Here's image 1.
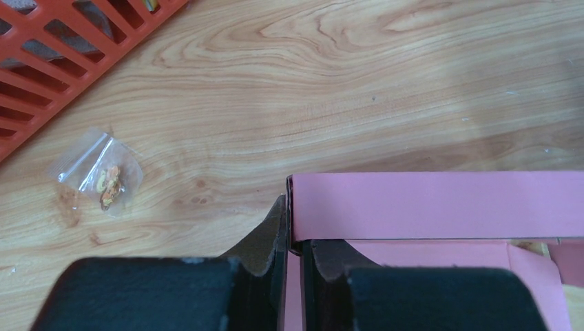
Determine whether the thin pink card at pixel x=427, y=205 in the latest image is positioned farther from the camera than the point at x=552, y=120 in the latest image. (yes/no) No
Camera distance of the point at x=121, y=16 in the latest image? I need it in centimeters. 17.2 centimeters
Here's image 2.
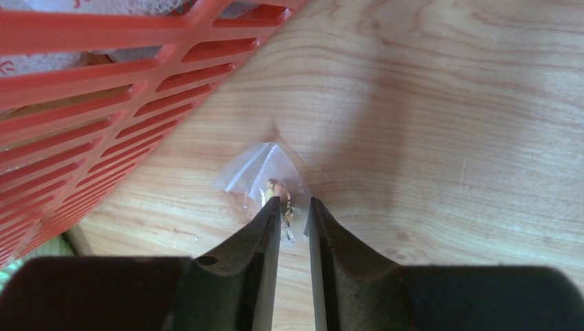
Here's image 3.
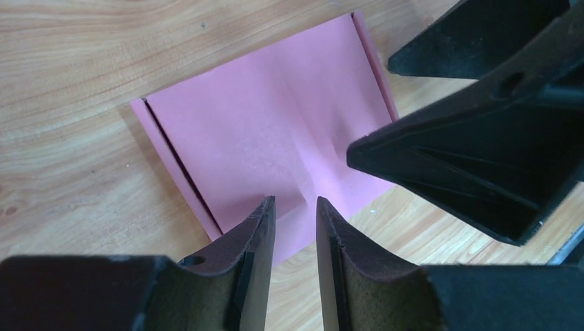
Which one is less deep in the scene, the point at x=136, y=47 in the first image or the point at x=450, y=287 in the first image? The point at x=450, y=287 in the first image
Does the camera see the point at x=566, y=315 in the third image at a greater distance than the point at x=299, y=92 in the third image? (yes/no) No
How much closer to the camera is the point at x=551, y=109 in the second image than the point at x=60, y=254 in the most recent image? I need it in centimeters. 4.1 centimeters
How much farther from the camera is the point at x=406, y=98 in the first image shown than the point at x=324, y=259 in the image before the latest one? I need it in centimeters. 10.8 centimeters
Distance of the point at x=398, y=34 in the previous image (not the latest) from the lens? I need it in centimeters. 11.0 centimeters
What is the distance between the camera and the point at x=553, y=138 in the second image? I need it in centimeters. 10.2 centimeters
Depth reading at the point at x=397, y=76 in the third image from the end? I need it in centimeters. 19.0 centimeters
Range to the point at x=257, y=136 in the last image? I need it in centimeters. 14.8 centimeters
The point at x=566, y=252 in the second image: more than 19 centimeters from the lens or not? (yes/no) No
